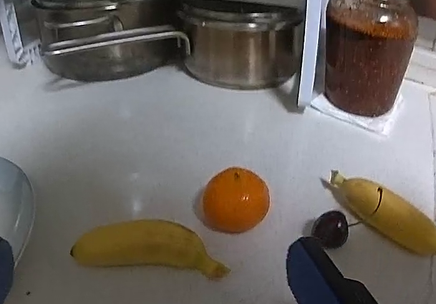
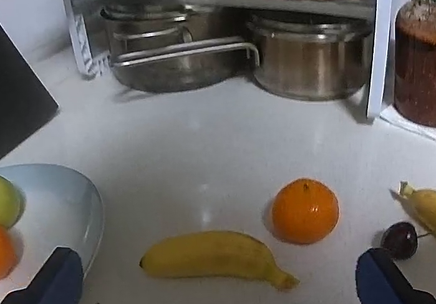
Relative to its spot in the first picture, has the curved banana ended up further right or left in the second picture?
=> right
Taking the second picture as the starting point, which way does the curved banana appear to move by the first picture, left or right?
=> left
